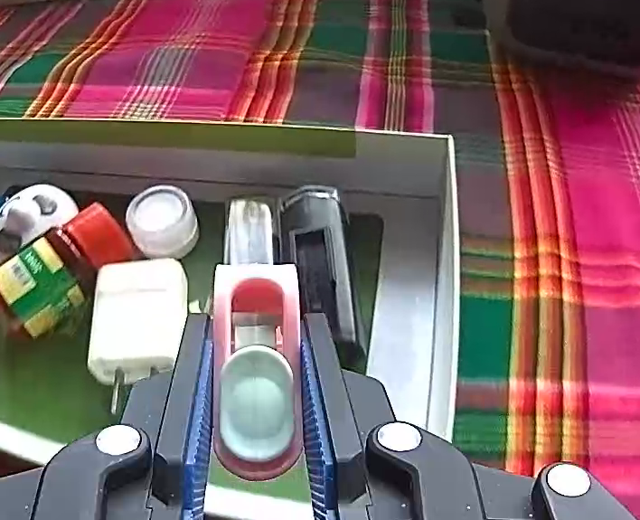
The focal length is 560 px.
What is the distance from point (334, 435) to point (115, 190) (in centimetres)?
19.9

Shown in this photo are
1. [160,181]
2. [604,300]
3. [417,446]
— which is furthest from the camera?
[160,181]

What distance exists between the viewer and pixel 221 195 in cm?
24.2

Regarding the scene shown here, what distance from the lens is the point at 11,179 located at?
0.257 m

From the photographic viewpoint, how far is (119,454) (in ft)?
0.252

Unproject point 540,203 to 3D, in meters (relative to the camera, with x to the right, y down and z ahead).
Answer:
(0.099, -0.023, 0.234)

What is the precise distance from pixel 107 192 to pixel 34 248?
0.065 meters

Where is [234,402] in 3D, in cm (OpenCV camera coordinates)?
(-1.6, 2.8, 10.6)

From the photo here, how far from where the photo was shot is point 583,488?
72 mm

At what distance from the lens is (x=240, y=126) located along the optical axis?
0.721 ft

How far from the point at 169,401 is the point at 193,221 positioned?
14.0cm

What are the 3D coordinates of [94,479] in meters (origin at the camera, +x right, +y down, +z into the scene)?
(-0.031, 0.032, 0.071)

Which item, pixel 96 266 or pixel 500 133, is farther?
pixel 500 133

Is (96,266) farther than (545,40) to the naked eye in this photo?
No

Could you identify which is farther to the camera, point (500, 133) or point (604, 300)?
point (500, 133)

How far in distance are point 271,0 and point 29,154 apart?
207 millimetres

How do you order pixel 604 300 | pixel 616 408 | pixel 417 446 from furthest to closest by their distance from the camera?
1. pixel 604 300
2. pixel 616 408
3. pixel 417 446

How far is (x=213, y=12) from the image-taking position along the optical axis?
354 millimetres

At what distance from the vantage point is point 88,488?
2.71 inches

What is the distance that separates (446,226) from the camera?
0.202m

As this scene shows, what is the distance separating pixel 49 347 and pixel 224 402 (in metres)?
0.129

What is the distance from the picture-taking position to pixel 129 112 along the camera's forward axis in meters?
0.289

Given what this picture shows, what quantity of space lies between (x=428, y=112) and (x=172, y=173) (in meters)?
0.132
